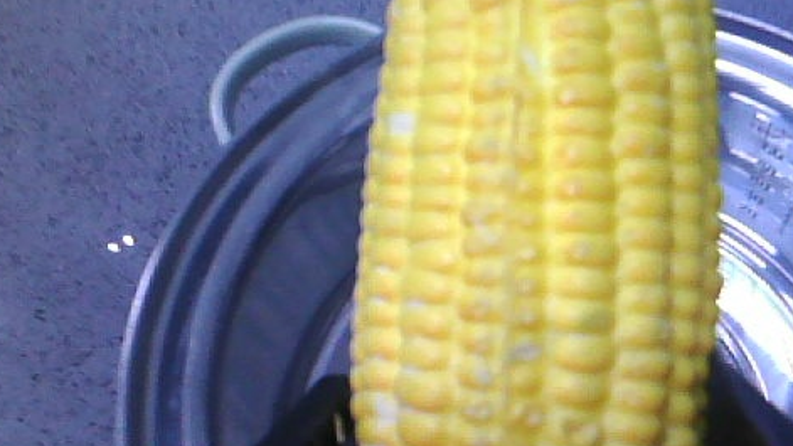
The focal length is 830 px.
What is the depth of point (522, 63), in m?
0.10
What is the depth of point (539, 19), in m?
0.10
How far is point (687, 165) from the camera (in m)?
0.10
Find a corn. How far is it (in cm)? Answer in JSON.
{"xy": [536, 293], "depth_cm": 9.3}
